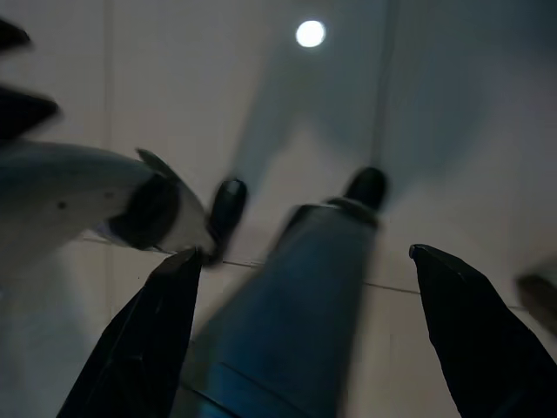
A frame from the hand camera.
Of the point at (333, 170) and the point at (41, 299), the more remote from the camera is the point at (41, 299).
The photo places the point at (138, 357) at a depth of 7.0 centimetres.
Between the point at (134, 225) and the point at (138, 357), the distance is 26.6 centimetres.
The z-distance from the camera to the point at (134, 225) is 31.5 centimetres.
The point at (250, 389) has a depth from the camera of 10.4 centimetres.
